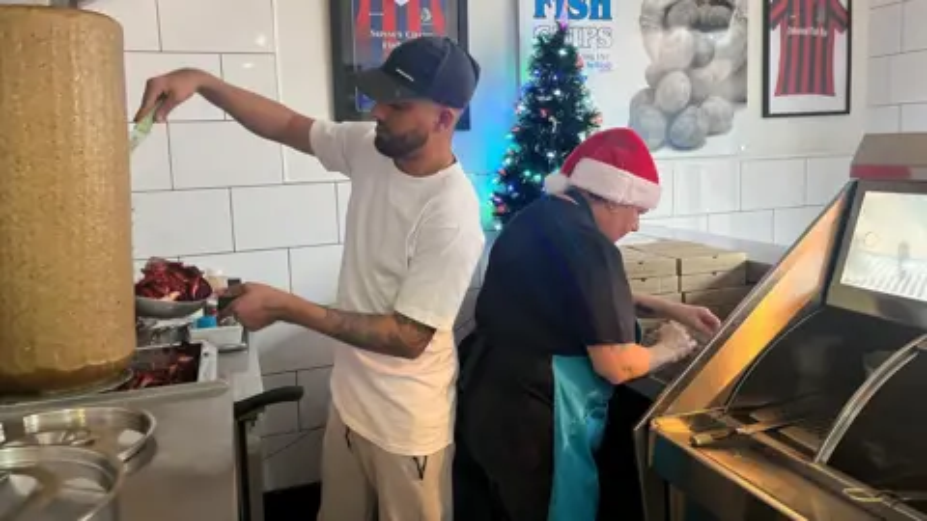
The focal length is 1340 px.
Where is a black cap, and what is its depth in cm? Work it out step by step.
Pixel: (423, 74)
Edges: (358, 80), (477, 70)
Apparent span = √((477 - 358)² + (80 - 70)²) = 119 px
True span ≈ 27.9 cm
Distance from the camera = focal length · true span / apparent span = 1340 · 27.9 / 119 = 314.2 cm
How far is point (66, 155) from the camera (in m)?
2.233
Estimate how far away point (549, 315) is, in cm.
313.6
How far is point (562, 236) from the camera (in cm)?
311.1
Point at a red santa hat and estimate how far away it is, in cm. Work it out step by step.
Pixel: (611, 170)
Edges: (547, 176), (659, 178)
Apparent span = √((659 - 547)² + (178 - 176)²) = 112 px
True span ≈ 26.9 cm
Distance from the camera = focal length · true span / apparent span = 1340 · 26.9 / 112 = 321.8 cm
